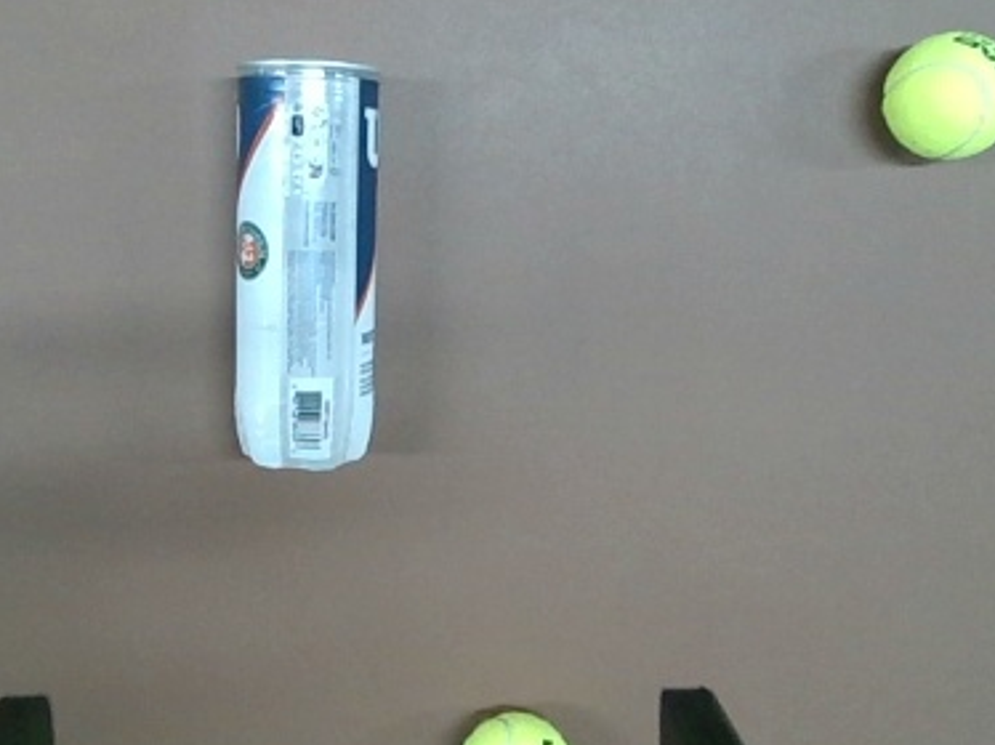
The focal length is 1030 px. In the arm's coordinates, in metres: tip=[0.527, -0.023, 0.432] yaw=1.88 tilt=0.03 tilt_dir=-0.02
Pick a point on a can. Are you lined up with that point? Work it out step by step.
Can: at (304, 113)
Spot straight below the gripper: (407, 329)
Error right in the picture ≈ -0.046 m
Error up in the picture ≈ 0.116 m
Picture right, in the arm's axes = (cos(yaw), sin(yaw)) = (cos(1.88), sin(1.88)) = (-0.304, 0.953)
Picture up, in the arm's axes = (-sin(yaw), cos(yaw)) = (-0.953, -0.304)
Move = error right × picture right + error up × picture up = -0.046 × (-0.304, 0.953) + 0.116 × (-0.953, -0.304) = (-0.097, -0.079) m
New position = tip + move = (0.527, -0.023) + (-0.097, -0.079) = (0.430, -0.102) m
Length of the move = √((-0.097)² + (-0.079)²) = 0.125 m
Lined up (within 0.02 m)? 0.125 ≥ 0.02, so no
